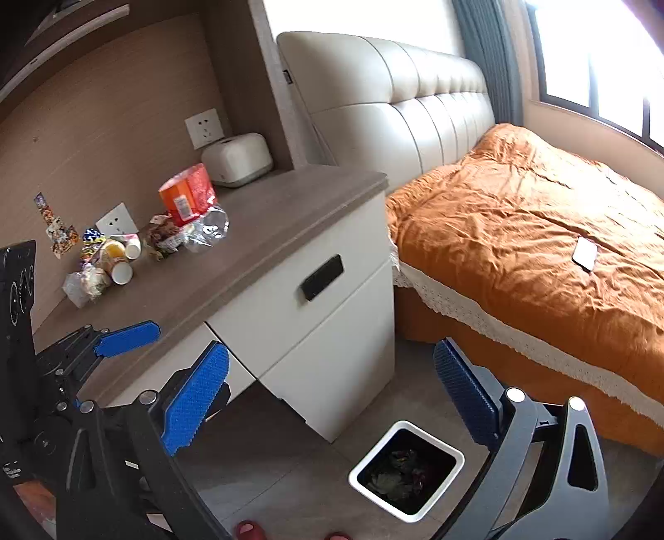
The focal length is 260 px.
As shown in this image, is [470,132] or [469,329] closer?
[469,329]

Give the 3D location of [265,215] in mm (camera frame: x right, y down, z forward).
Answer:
(-90, -78, 336)

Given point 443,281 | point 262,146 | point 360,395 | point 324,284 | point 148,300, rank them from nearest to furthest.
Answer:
point 148,300
point 324,284
point 262,146
point 443,281
point 360,395

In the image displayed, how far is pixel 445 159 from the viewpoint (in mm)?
883

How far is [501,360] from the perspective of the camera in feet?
1.938

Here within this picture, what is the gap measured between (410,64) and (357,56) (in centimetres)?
28.2

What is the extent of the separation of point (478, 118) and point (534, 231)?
3.190ft

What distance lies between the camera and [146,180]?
441 millimetres

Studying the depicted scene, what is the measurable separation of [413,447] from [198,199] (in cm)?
76.4

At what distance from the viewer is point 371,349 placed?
57.9cm

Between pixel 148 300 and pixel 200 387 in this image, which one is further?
pixel 148 300

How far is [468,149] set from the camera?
1.048 metres

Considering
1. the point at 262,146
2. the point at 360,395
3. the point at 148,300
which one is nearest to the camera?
the point at 148,300

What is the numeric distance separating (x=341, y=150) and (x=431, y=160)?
15.36 inches

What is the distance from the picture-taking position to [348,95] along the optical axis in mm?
555

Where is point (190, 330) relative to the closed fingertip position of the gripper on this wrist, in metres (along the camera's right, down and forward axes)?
(-0.137, 0.019, 0.087)

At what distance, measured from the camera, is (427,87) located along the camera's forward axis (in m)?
0.757

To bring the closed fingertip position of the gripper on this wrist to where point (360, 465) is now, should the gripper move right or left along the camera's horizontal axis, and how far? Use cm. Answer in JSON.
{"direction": "right", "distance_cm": 6.7}

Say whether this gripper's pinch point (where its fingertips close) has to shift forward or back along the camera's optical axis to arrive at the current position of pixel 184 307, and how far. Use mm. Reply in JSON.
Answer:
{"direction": "forward", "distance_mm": 97}

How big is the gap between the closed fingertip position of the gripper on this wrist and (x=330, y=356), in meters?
0.347

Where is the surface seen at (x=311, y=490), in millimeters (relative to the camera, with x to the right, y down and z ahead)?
(-64, 728, 623)

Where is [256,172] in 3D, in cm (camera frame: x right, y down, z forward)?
(-15.0, -20.3, 47.2)

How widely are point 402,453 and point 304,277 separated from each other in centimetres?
64.7

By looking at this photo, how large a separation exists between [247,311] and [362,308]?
245 mm

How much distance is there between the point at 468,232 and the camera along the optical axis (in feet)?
2.049

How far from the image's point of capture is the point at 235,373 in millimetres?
305
